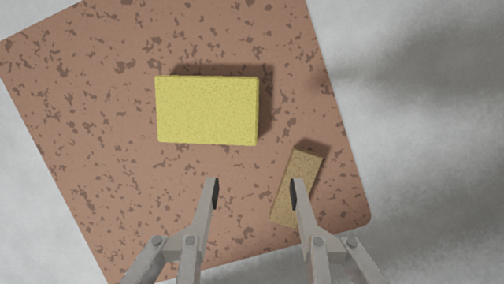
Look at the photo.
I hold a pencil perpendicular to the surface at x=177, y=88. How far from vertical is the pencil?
0 degrees
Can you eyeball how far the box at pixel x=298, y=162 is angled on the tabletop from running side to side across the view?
73 degrees
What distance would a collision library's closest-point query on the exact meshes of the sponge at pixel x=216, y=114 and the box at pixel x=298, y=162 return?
37 mm
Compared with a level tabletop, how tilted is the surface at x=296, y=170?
0 degrees
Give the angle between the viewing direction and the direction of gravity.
12 degrees
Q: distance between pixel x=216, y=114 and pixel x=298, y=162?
93 mm
